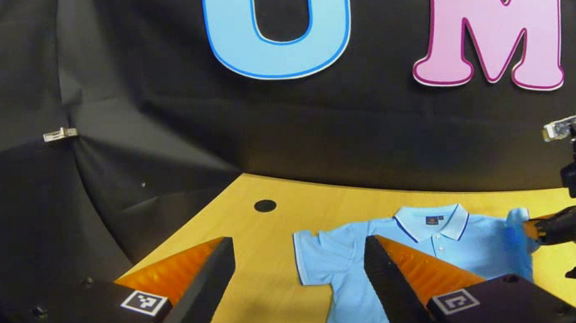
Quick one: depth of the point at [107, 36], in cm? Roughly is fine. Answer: Approx. 55 cm.
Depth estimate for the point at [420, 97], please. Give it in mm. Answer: Approx. 426 mm.
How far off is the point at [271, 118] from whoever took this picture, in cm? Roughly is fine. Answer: Approx. 55 cm.
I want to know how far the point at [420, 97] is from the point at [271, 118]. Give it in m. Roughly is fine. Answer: Approx. 0.30 m.
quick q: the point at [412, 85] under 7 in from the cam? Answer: No.
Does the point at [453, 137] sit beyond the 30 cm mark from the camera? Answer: Yes.
